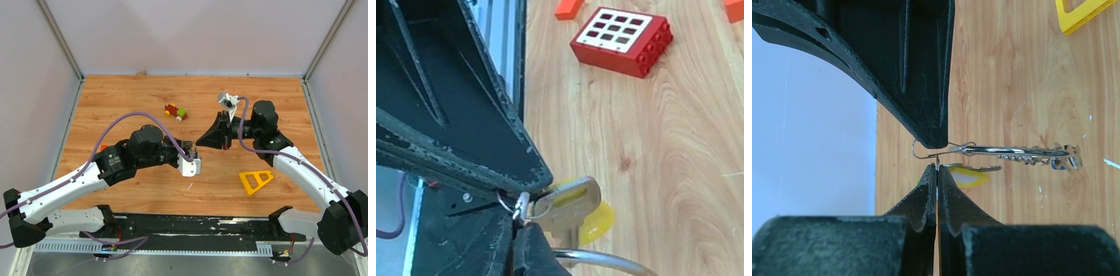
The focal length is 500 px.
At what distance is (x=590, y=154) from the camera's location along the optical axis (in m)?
0.524

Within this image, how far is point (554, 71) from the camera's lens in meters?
0.628

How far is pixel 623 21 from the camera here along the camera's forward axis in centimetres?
57.7

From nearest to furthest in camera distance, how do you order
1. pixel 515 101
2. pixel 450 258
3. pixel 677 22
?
1. pixel 450 258
2. pixel 677 22
3. pixel 515 101

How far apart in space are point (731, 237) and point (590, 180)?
29.1cm

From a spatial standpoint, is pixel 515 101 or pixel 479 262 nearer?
pixel 479 262

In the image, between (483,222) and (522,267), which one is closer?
(522,267)

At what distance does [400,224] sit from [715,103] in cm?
37.0

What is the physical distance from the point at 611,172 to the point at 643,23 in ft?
0.578

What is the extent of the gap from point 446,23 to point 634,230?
321 mm

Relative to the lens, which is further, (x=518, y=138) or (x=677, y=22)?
(x=677, y=22)

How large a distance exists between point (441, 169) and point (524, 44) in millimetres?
577

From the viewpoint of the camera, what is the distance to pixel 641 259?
429 mm

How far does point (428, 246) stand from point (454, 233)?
33 millimetres

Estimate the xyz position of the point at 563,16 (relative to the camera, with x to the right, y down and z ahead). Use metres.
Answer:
(0.004, -0.162, 0.679)

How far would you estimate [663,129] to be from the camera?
50.4cm

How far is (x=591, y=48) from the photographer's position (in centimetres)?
57.6

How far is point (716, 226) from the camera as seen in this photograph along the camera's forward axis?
16.52 inches

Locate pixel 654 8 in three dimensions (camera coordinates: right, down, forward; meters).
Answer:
(0.113, -0.156, 0.621)

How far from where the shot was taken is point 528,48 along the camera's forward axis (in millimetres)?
677

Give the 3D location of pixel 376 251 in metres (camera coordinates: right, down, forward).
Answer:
(-0.214, 0.132, 0.564)

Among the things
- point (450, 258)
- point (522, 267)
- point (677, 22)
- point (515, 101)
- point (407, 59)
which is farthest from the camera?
point (515, 101)

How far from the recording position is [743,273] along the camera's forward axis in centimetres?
38.8
